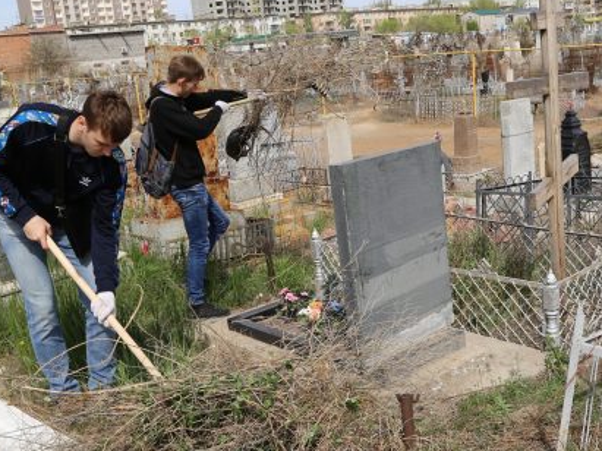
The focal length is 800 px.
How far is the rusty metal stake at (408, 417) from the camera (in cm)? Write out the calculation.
Edge pixels: (405, 392), (413, 448)
True size ≈ 21.4 cm
Apparent size = √((413 − 405)² + (448 − 392)²) = 57 px
Depth = focal length × true size ÷ apparent size = 800 × 21.4 ÷ 57 = 300.4 cm
